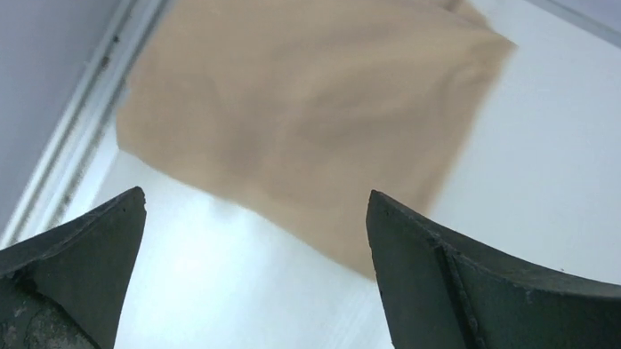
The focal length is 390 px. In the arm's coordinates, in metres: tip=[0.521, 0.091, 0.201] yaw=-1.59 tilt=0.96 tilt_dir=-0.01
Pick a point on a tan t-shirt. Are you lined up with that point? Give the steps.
Tan t-shirt: at (301, 97)
Going straight down, the gripper lands at: (254, 187)
Gap right in the image ~ 0.038 m
Gap up in the image ~ 0.079 m
Image right, in the arm's axes = (cos(yaw), sin(yaw)) = (cos(-1.59), sin(-1.59)) = (-0.019, -1.000)
Image up, in the arm's axes = (-sin(yaw), cos(yaw)) = (1.000, -0.019)
Move = gap right * image right + gap up * image up = 0.038 * (-0.019, -1.000) + 0.079 * (1.000, -0.019) = (0.078, -0.040) m
Target = tip + move = (0.521, 0.091) + (0.078, -0.040) = (0.599, 0.051) m
Length of the move = sqrt(0.078**2 + (-0.040)**2) = 0.088 m
Lined up (within 0.02 m)? 0.088 >= 0.02, so no
